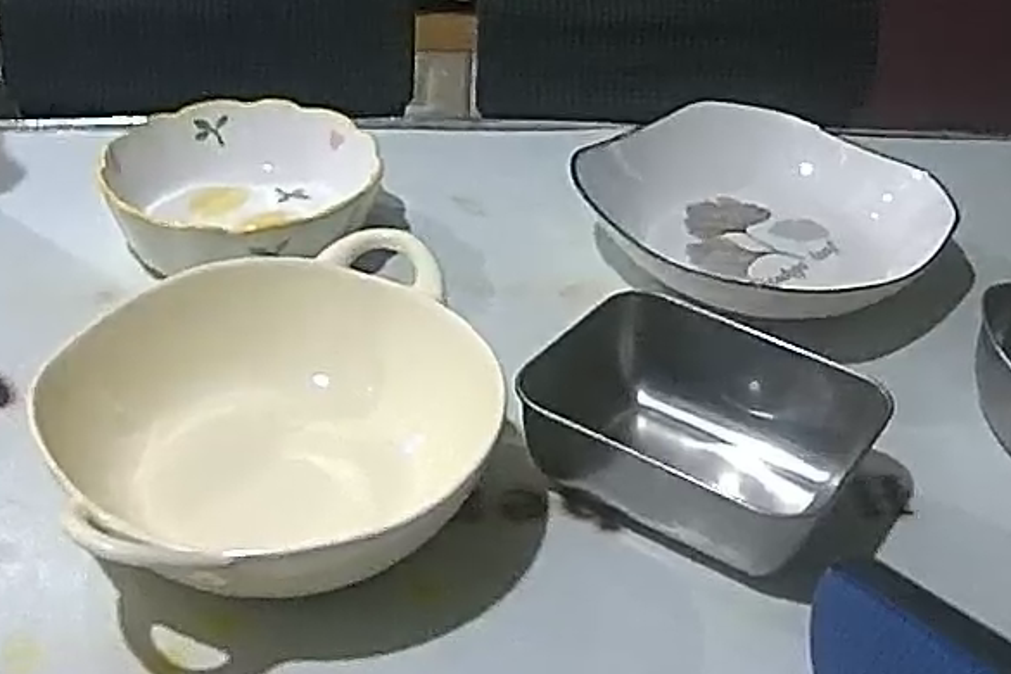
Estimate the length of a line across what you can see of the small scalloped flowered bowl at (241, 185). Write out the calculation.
Physical size ≈ 15.6 cm
Edges: (104, 202), (380, 160)
Size in the image = √((380 - 104)² + (202 - 160)²) = 279 px
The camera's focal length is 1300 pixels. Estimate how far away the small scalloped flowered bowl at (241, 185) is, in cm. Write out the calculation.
Distance from the camera = focal length · physical size / size in the image = 1300 · 15.6 / 279 = 72.7 cm
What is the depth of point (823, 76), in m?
1.224
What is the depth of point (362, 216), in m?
0.687
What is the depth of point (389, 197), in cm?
75.5
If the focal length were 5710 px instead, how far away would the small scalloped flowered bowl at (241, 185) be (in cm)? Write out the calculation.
Distance from the camera = focal length · physical size / size in the image = 5710 · 15.6 / 279 = 319.3 cm
